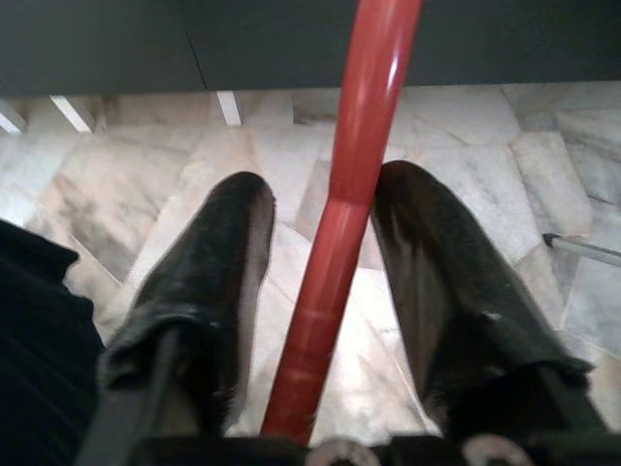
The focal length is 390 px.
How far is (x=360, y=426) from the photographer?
27.08 inches

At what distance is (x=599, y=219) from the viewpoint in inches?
33.42

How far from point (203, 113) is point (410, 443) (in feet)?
3.503

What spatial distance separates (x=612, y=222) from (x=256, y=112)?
87.1 centimetres

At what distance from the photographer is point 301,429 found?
84 mm

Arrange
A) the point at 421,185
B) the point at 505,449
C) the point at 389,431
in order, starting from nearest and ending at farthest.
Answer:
the point at 505,449 < the point at 421,185 < the point at 389,431

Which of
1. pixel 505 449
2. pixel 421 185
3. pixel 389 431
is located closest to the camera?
pixel 505 449

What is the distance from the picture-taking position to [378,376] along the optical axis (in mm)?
725

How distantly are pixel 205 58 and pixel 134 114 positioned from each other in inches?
17.89

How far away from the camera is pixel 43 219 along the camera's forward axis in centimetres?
92.7

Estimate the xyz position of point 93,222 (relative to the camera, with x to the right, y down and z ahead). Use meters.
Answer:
(-0.502, -0.001, 0.914)

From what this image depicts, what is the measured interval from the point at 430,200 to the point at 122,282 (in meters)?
0.888

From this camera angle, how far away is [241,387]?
0.067 meters

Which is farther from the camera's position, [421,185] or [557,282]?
[557,282]

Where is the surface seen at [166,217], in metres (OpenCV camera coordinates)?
(-0.327, -0.013, 0.903)

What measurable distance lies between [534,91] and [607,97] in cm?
17.8

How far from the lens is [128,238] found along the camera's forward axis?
2.917 ft

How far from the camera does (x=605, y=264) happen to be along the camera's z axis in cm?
80.7

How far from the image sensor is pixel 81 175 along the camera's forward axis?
0.977 metres

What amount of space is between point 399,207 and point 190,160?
95.0cm

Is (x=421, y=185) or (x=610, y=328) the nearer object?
(x=421, y=185)

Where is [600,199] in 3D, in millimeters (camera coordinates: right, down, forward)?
(659, -53, 870)
